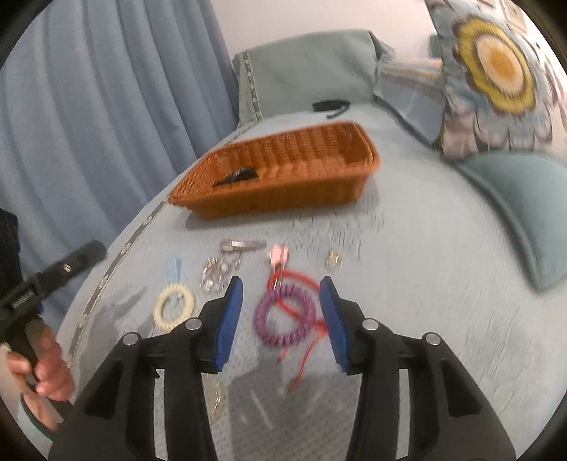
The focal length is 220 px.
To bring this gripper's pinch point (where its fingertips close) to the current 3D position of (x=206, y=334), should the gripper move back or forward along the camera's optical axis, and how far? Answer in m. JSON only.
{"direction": "back", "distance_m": 0.057}

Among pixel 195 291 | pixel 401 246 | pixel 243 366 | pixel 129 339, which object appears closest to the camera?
pixel 129 339

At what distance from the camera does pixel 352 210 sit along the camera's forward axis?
260 millimetres

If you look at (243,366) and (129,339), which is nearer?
(129,339)

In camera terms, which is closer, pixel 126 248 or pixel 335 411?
pixel 335 411

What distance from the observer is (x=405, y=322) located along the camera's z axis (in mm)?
142

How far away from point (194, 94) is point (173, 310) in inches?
36.54

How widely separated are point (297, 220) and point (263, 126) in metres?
0.74

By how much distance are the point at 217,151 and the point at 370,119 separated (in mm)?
522

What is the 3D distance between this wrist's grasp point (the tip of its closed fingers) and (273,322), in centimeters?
6.1

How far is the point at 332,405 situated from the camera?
0.11m

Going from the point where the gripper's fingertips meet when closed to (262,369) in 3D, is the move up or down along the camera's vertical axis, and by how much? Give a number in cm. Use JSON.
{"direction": "down", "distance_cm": 7.2}

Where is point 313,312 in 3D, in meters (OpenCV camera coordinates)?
(0.024, 0.065, 0.165)

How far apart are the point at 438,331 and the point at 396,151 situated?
1.196 ft

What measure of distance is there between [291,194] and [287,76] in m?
1.03

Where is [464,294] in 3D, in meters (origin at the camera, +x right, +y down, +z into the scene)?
(0.167, 0.059, 0.142)

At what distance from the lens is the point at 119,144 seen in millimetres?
485

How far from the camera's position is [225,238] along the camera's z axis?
0.924 ft

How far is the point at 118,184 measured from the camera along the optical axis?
1.673ft

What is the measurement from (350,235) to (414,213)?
0.09 meters

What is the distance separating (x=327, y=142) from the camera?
1.177 feet

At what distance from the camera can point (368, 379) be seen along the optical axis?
0.05 meters

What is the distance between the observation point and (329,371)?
5.17 inches

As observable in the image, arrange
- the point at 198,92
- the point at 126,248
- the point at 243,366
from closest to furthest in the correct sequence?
1. the point at 243,366
2. the point at 126,248
3. the point at 198,92

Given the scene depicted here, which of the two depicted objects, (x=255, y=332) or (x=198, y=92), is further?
(x=198, y=92)

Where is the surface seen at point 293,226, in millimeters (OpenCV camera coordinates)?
(13, -5, 264)

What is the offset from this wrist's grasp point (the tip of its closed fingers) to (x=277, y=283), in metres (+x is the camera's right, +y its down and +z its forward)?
(-0.006, 0.013, 0.073)
